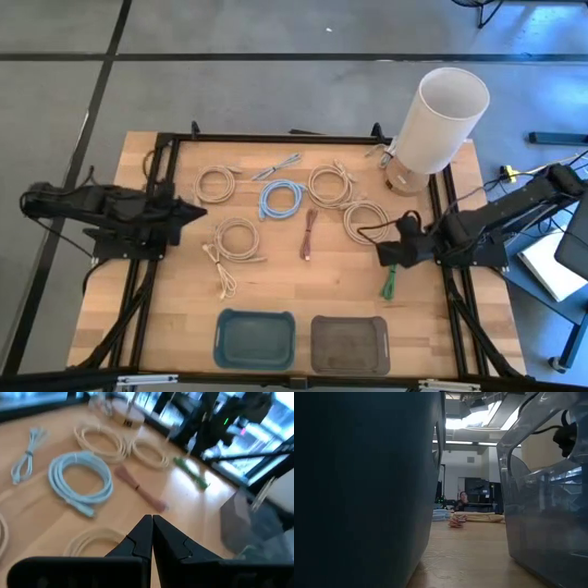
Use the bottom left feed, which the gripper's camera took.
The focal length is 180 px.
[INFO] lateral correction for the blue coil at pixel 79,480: Left.
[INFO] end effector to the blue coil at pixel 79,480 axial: 265 millimeters.
